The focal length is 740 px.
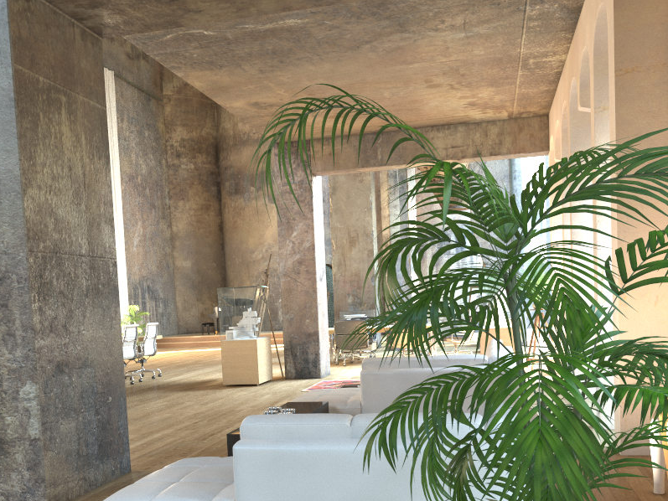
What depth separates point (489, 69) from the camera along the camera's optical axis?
9.07 metres

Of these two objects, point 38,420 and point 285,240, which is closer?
point 38,420

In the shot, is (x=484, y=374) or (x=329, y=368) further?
(x=329, y=368)

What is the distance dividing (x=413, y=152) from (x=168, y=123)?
17641 millimetres

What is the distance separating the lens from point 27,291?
450cm

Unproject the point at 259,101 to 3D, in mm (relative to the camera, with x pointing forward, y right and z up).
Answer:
(9836, -965, 1886)

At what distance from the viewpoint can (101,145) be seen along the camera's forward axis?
5547 millimetres

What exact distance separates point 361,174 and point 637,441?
14216 millimetres

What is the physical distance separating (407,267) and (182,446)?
45.4ft

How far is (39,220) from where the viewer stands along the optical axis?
15.3 feet

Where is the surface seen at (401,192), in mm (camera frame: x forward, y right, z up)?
(19881, 1779, 1495)

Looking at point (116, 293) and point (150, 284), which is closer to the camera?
point (116, 293)

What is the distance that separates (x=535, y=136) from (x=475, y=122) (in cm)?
90

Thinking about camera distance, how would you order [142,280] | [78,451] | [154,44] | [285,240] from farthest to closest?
[142,280], [285,240], [154,44], [78,451]

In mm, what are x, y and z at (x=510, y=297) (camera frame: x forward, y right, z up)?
(2095, 498, -135)

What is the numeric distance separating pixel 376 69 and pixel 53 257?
509 cm

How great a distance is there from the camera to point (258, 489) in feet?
10.3

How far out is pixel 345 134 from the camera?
1196 centimetres

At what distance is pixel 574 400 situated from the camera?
1.64 meters

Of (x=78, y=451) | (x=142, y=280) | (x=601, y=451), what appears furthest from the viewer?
(x=142, y=280)

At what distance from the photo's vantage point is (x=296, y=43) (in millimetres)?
7794

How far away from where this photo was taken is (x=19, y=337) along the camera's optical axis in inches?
177

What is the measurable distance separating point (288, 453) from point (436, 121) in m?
8.92
